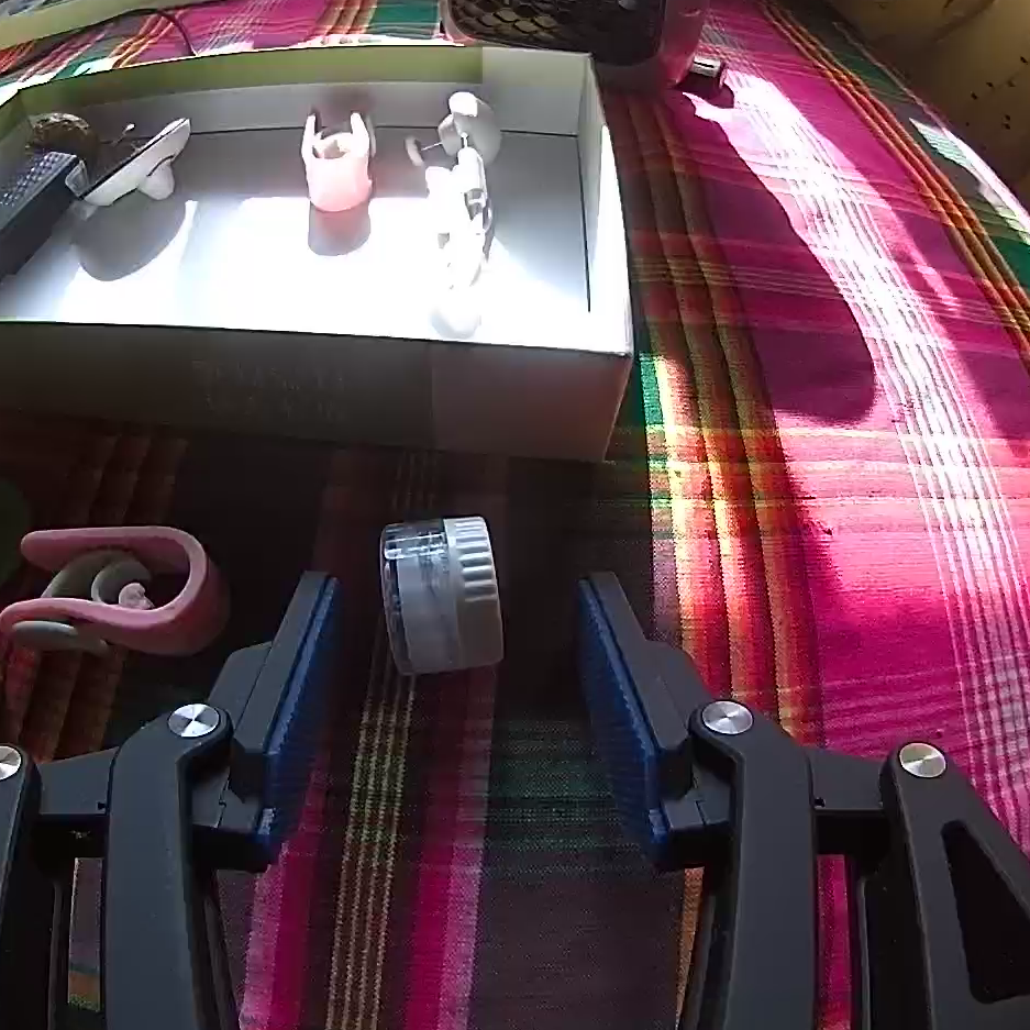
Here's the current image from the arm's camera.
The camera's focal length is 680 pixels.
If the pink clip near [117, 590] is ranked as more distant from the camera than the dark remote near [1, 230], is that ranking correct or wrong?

wrong

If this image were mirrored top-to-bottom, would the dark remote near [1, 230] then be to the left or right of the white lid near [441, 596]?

left

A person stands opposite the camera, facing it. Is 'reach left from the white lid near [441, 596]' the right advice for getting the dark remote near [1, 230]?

no

